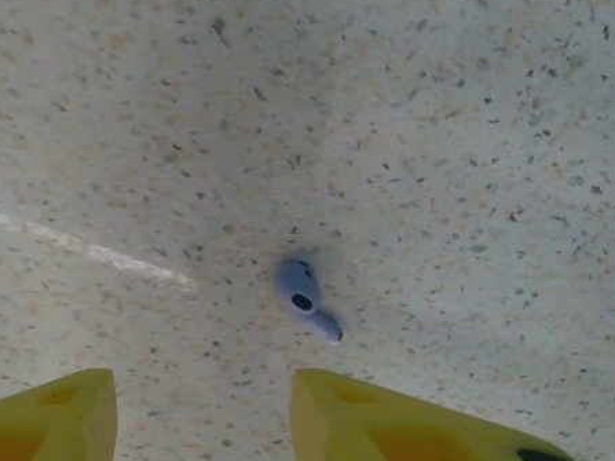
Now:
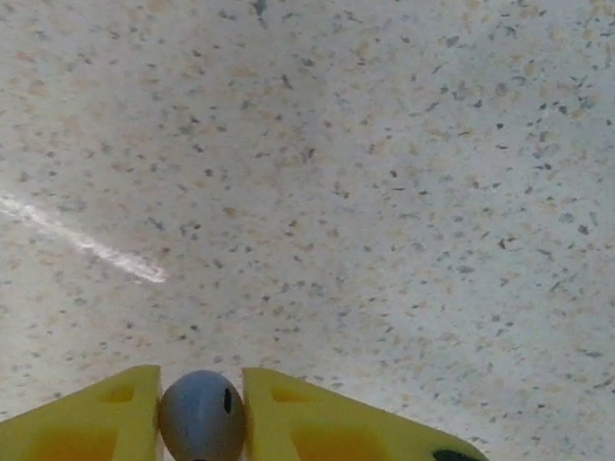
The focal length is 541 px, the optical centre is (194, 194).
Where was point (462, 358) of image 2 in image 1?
[491, 335]
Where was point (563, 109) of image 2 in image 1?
[552, 72]
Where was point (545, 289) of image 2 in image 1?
[566, 255]
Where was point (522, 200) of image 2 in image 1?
[525, 170]
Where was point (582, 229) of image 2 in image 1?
[595, 189]
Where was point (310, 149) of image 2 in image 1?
[296, 156]
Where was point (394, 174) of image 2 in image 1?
[386, 166]
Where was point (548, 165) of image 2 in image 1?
[546, 131]
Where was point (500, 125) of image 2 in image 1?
[488, 100]
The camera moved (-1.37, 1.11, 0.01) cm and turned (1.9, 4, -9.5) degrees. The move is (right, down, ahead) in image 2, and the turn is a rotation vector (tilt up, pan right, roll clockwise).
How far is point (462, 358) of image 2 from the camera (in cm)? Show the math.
Same point in image 1: (491, 335)
Lens distortion: small
Without the rotation = (491, 335) rotated by (-1.9, -4, 9.5) degrees = (419, 392)
Parallax in x = 419 − 462 = -43 px
Pixels from centre = 419 − 194 = 225 px
Depth = (focal length × move right − pixels from centre × move ahead) ÷ parallax = (541 × (-1.37) − 225 × 0.01) ÷ (-43) = (-741.17 − 2.25) ÷ (-43) = -743.42 ÷ (-43) = 17.3 cm
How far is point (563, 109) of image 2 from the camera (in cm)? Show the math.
Same point in image 1: (552, 72)
Lens distortion: small
Without the rotation = (552, 72) rotated by (-1.9, -4, 9.5) degrees = (511, 150)
Parallax in x = 511 − 563 = -52 px
Pixels from centre = 511 − 194 = 317 px
Depth = (focal length × move right − pixels from centre × move ahead) ÷ parallax = (541 × (-1.37) − 317 × 0.01) ÷ (-52) = (-741.17 − 3.17) ÷ (-52) = -744.34 ÷ (-52) = 14.3 cm
